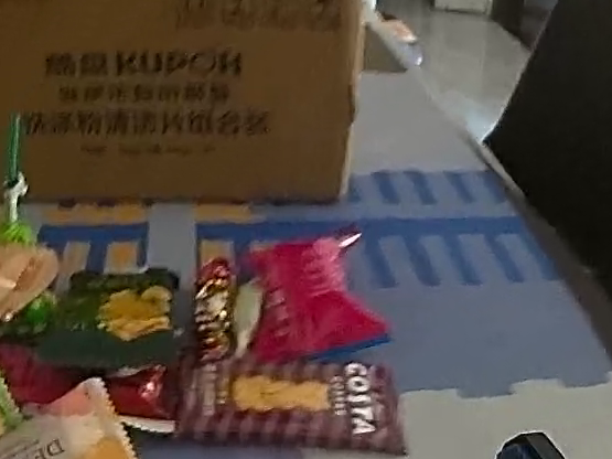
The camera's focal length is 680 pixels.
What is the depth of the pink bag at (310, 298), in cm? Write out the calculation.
Actual span ≈ 5.5 cm
Edge pixels: (299, 239), (322, 359)
Apparent span = sqrt((322 - 299)^2 + (359 - 239)^2) = 122 px
Depth = focal length * actual span / apparent span = 680 * 5.5 / 122 = 30.7 cm
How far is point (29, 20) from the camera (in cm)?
32.5
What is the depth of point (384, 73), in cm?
57.6
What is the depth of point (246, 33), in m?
0.329
